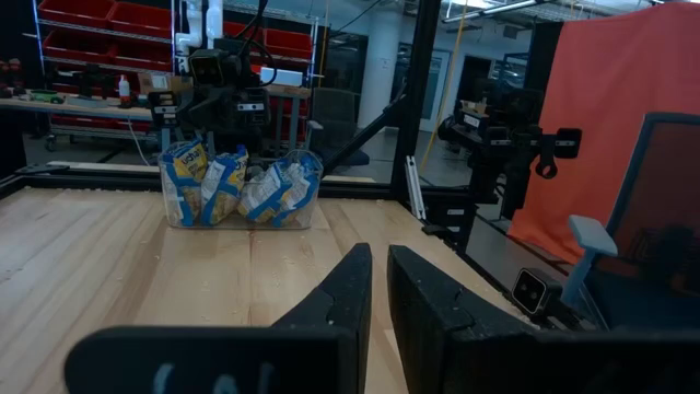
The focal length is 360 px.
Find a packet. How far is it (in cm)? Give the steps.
Position in the image: (224, 178)
Opposite edges: (204, 179), (241, 190)
Apparent span = √((241 - 204)² + (190 - 179)²) = 39 px
Real span ≈ 5.6 cm
Depth = focal length × real span / apparent span = 360 × 5.6 / 39 = 51.7 cm
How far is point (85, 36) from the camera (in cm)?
351.3
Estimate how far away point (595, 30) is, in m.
2.240
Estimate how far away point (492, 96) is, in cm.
76.0
